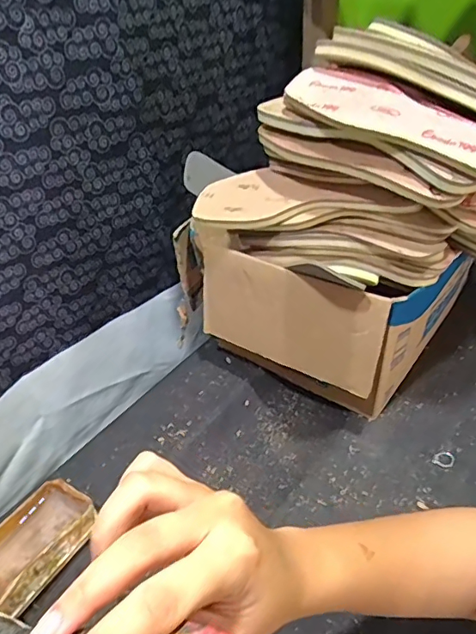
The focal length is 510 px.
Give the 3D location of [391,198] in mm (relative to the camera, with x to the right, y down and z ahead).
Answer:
(145, -110, 494)

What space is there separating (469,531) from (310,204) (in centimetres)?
34.7

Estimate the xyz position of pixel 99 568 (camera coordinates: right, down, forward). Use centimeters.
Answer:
(-5.3, 9.5, 18.5)

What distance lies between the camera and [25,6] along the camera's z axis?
1.890 ft

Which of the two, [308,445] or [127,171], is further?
[127,171]

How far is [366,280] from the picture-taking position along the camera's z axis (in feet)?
1.65

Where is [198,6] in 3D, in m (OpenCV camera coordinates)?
(-0.056, -0.441, 0.776)

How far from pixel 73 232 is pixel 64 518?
39.0cm

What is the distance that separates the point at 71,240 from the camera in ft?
2.37

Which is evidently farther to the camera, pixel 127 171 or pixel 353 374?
pixel 127 171

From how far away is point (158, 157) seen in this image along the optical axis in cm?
77.9

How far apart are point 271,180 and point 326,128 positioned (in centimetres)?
10.8

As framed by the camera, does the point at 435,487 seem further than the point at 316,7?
No

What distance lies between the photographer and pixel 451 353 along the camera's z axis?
0.69 meters

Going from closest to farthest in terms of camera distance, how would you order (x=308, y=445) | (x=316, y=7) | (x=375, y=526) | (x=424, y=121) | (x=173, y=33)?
(x=375, y=526), (x=424, y=121), (x=308, y=445), (x=173, y=33), (x=316, y=7)

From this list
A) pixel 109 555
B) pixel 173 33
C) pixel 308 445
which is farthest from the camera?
pixel 173 33

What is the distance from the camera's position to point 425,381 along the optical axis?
63.6 cm

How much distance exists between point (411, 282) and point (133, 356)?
1.737ft

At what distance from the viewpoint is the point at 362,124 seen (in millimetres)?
480

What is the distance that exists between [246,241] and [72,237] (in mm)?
259

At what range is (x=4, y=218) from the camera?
0.64 meters

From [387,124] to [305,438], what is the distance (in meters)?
0.35

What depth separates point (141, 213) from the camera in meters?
0.79
